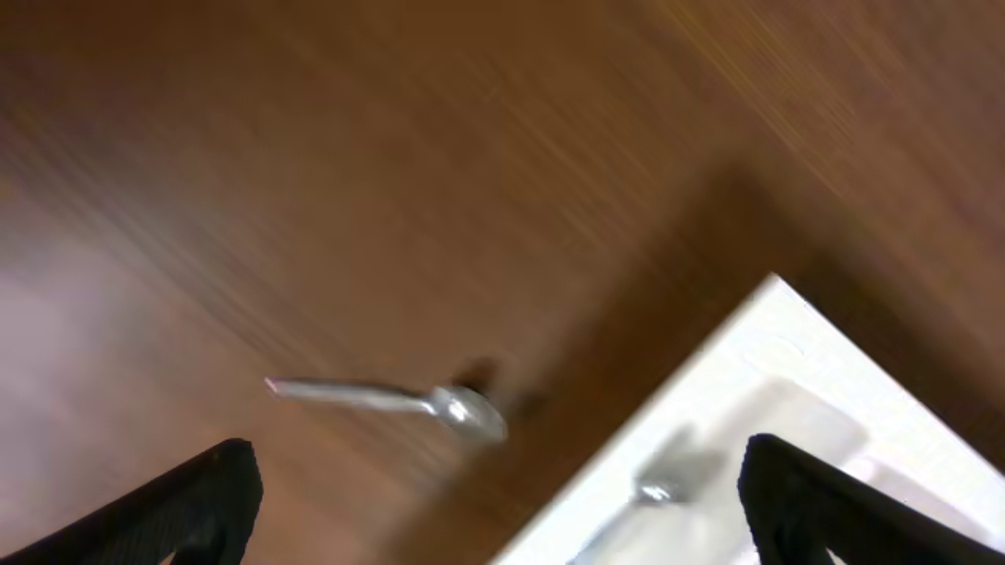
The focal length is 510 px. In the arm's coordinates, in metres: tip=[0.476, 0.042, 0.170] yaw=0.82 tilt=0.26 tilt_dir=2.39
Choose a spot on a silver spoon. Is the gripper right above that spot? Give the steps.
Silver spoon: at (456, 405)
Going straight down, the gripper lands at: (502, 282)
Offset right in the image ~ -0.025 m
Offset up in the image ~ -0.071 m
Image right, in the arm's axes = (cos(yaw), sin(yaw)) = (cos(0.82), sin(0.82)) = (0.682, 0.731)
Image up, in the arm's axes = (-sin(yaw), cos(yaw)) = (-0.731, 0.682)
Move = offset right * image right + offset up * image up = -0.025 * (0.682, 0.731) + (-0.071) * (-0.731, 0.682) = (0.035, -0.067) m
New position = tip + move = (0.476, 0.042) + (0.035, -0.067) = (0.511, -0.025) m
Length of the move = sqrt(0.035**2 + (-0.067)**2) = 0.076 m
Lined up (within 0.02 m)? 0.076 >= 0.02, so no
